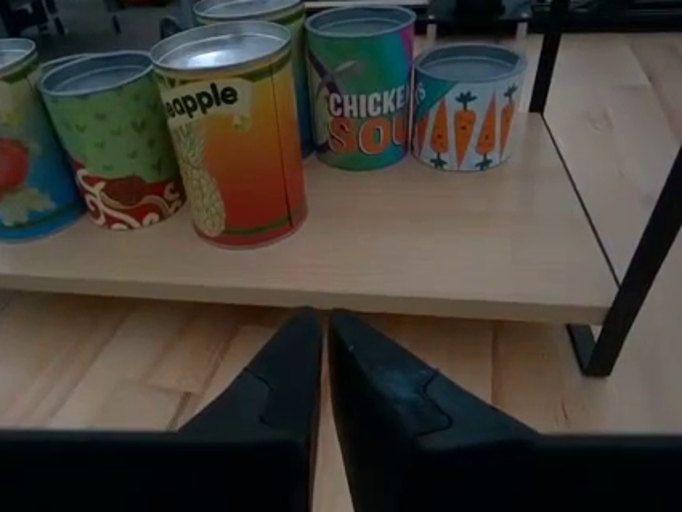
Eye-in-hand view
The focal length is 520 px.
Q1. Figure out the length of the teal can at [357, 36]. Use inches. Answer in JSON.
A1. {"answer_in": 3.7}

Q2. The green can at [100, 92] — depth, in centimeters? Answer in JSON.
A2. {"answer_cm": 25.8}

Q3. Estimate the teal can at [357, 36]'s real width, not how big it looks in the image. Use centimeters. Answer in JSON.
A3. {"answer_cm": 5.9}

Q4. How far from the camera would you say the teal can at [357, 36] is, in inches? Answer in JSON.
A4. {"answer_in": 11.1}

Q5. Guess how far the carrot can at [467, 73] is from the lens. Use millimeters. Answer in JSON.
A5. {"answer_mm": 307}

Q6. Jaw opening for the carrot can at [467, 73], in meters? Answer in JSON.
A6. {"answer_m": 0.058}

